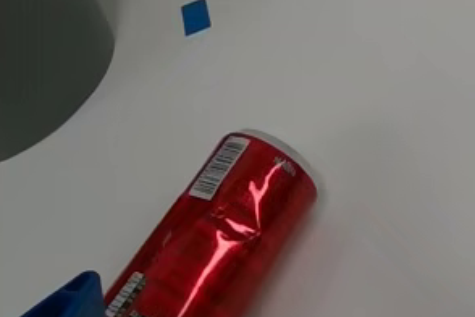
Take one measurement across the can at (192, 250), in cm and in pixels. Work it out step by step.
True size ≈ 4.9 cm
Edge pixels: (156, 228), (258, 290)
Size in pixels = √((258 - 156)² + (290 - 228)²) = 119 px
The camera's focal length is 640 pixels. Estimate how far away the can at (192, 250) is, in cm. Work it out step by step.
Depth = focal length × true size / size in pixels = 640 × 4.9 / 119 = 26.4 cm
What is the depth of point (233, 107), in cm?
37.1
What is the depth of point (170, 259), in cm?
24.5
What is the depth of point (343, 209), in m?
0.304
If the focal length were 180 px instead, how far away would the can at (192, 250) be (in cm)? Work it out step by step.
Depth = focal length × true size / size in pixels = 180 × 4.9 / 119 = 7.4 cm
